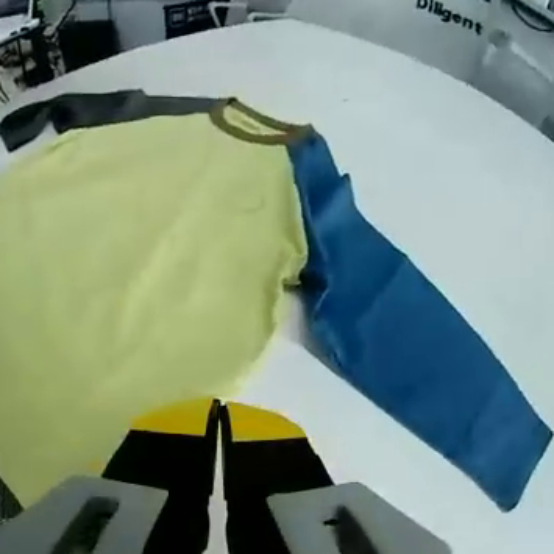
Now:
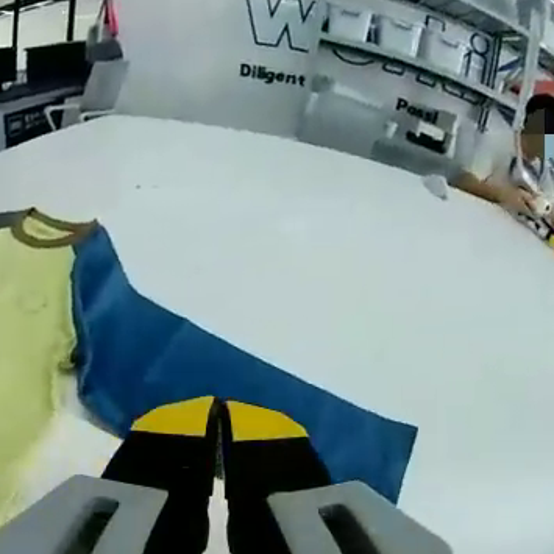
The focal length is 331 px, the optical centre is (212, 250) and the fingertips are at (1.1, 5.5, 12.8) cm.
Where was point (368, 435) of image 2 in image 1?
[522, 426]
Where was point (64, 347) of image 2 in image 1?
[294, 262]
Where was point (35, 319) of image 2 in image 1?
[250, 220]
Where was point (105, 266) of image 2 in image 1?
[330, 178]
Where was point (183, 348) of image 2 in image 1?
[399, 289]
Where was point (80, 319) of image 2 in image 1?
[313, 234]
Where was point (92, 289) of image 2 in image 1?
[319, 202]
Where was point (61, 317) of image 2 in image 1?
[287, 226]
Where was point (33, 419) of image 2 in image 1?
[250, 337]
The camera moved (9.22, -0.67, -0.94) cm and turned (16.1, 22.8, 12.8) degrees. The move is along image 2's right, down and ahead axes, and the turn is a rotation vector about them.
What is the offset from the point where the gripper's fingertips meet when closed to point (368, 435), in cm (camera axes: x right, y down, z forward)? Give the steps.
Same point in image 1: (522, 426)
Lens distortion: too large to triangulate
Depth: about 20.8 cm
Right of the camera: about 12.2 cm
Down from the camera: about 14.5 cm
Offset = (right, down, depth) - fingertips = (12.2, 14.5, 20.8) - (1.1, 5.5, 12.8) = (11.1, 9.0, 8.0) cm
Between the fingers? no
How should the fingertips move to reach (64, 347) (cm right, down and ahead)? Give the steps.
Same point in image 1: (294, 262)
Lens distortion: too large to triangulate
Depth: about 24.2 cm
Right of the camera: about -12.0 cm
Down from the camera: about 7.9 cm
Offset = (right, down, depth) - fingertips = (-12.0, 7.9, 24.2) - (1.1, 5.5, 12.8) = (-13.1, 2.4, 11.4) cm
Between the fingers? no
